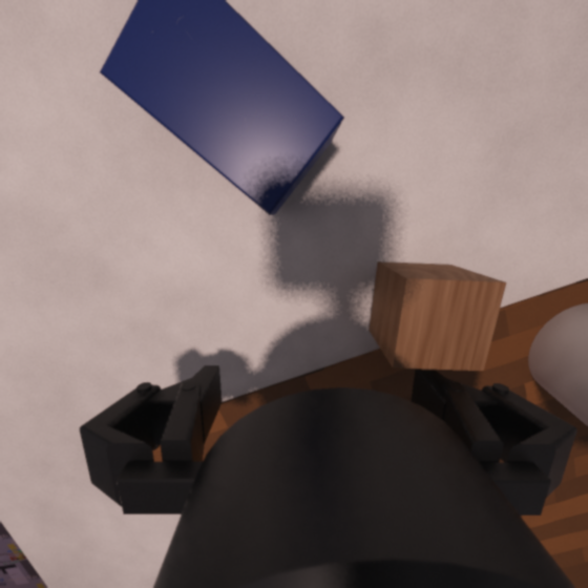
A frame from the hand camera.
0.73cm forward along the gripper axis — would that still leave it short of the spot at [38, 227]? Yes or no?
yes
How far is the block located at [224, 95] from the end effector fingertips?
The gap is 11cm.
Is the spot at [573, 39] or the block located at [434, 315] nearer my end effector?
It's the block located at [434, 315] that's closer.
